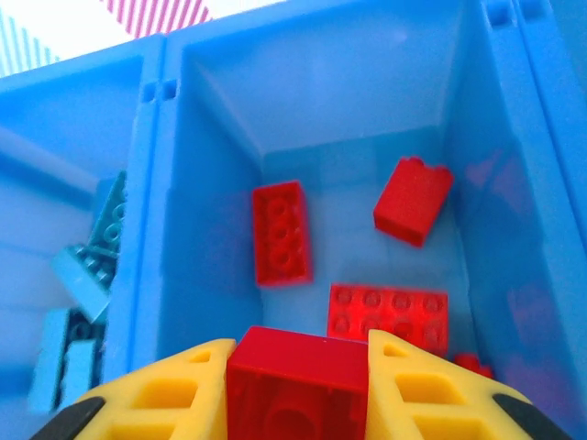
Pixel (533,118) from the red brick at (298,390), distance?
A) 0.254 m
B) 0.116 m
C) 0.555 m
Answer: B)
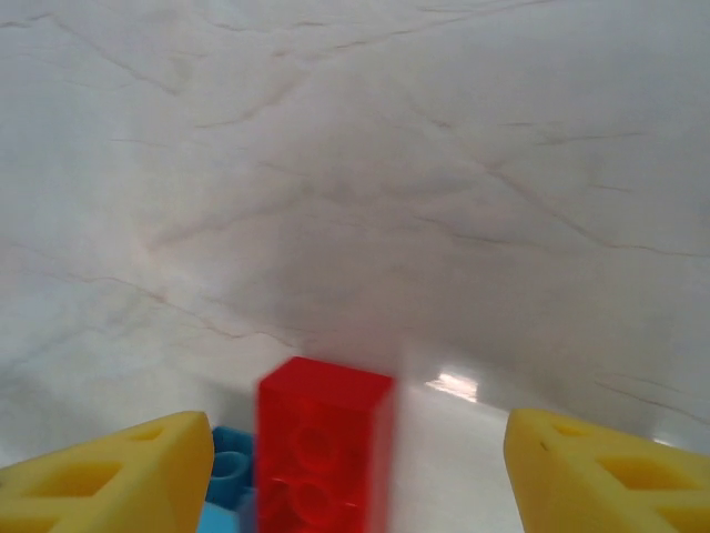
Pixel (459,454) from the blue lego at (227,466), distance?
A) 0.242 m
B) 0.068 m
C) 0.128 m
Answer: B)
